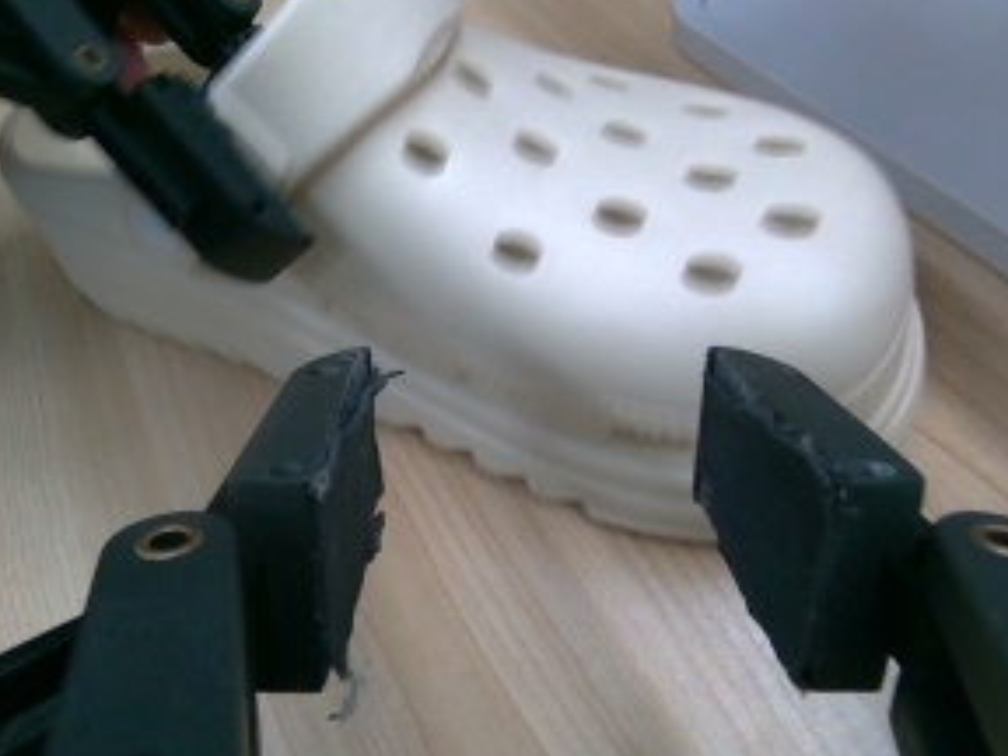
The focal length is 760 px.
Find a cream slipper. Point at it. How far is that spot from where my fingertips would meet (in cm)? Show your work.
Where the fingertips would meet: pixel (538, 411), depth ≈ 11.2 cm
Cream slipper: pixel (586, 218), depth ≈ 15.0 cm
Forward = object depth − fingertip depth = 15.0 − 11.2 = 3.8 cm
Right of the fingertips ≈ 1.3 cm
Down from the fingertips ≈ -3.6 cm
Total distance = √(forward² + right² + down²) = √(3.8² + 1.3² + (-3.6)²) = 5.4 cm
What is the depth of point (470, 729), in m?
0.16
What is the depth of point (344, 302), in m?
0.18
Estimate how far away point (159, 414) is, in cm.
23.0
